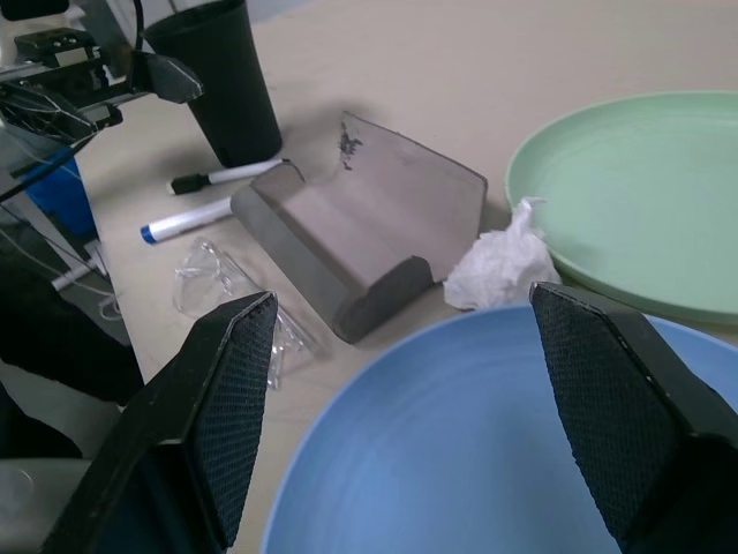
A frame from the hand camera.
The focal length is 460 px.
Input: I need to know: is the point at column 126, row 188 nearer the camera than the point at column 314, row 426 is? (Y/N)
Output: N
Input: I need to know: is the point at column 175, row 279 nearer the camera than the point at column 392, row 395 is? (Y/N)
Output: N
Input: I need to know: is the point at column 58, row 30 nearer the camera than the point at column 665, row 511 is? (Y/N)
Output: N
